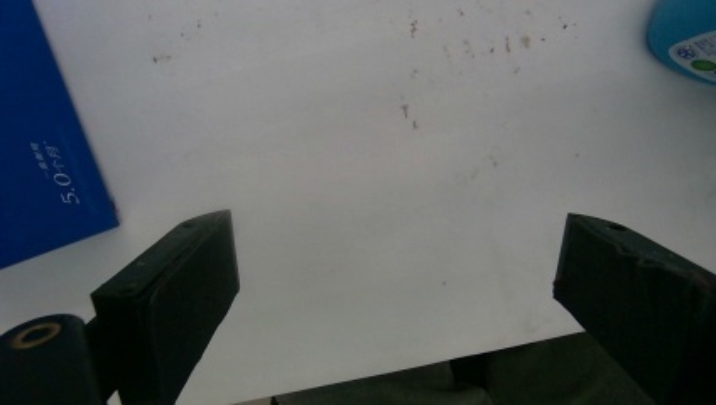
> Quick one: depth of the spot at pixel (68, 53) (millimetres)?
205 mm
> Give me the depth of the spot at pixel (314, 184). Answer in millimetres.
219 mm
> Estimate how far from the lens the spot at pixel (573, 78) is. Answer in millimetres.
207 mm
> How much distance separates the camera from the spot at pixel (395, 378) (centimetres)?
31 cm
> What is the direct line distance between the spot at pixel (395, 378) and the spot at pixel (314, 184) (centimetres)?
19 cm
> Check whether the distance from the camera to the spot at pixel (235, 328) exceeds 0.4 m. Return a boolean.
false
